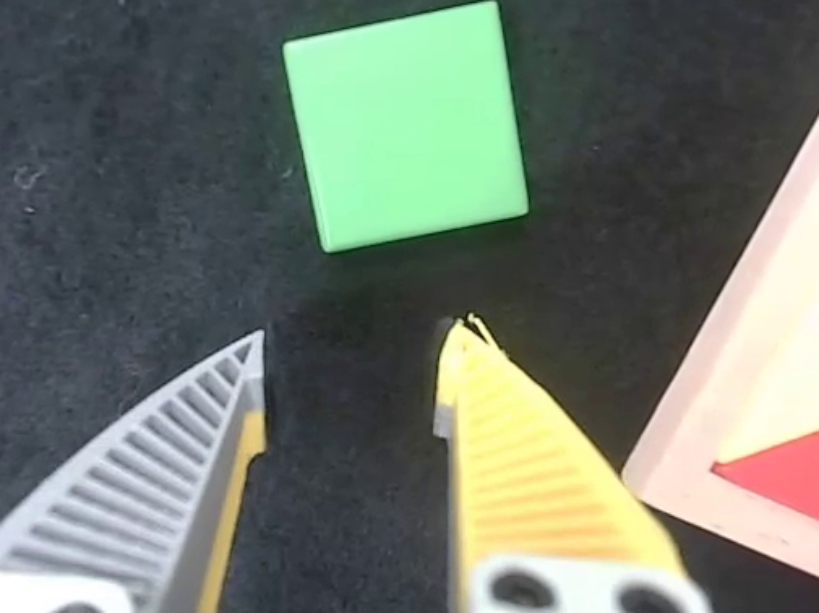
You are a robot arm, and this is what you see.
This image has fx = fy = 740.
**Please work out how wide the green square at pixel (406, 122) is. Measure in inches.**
1.4

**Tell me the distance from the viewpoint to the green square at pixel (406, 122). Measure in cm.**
12.0

